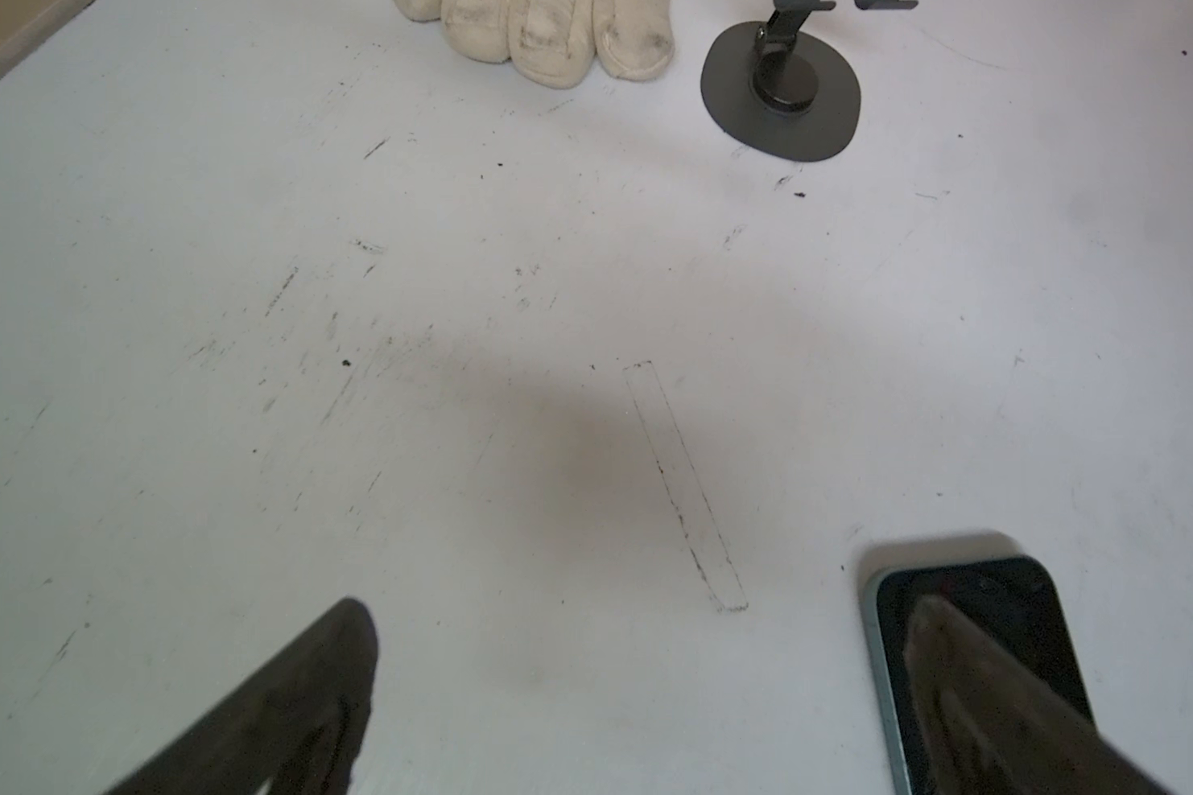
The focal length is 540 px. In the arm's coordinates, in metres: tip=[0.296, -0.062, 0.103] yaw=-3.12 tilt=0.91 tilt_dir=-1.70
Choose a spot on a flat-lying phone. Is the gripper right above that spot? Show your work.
Flat-lying phone: at (1045, 613)
Spot straight below the gripper: (592, 607)
Offset right in the picture ≈ 0.164 m
Offset up in the picture ≈ -0.004 m
Picture right, in the arm's axes = (cos(yaw), sin(yaw)) = (cos(-3.12), sin(-3.12)) = (-1.000, -0.022)
Picture up, in the arm's axes = (-sin(yaw), cos(yaw)) = (0.022, -1.000)
Move = offset right · picture right + offset up · picture up = 0.164 · (-1.000, -0.022) + (-0.004) · (0.022, -1.000) = (-0.164, 0.000) m
Target = tip + move = (0.296, -0.062) + (-0.164, 0.000) = (0.132, -0.062) m
Distance to move = √((-0.164)² + 0.000²) = 0.164 m
Lined up (within 0.02 m)? 0.164 ≥ 0.02, so no
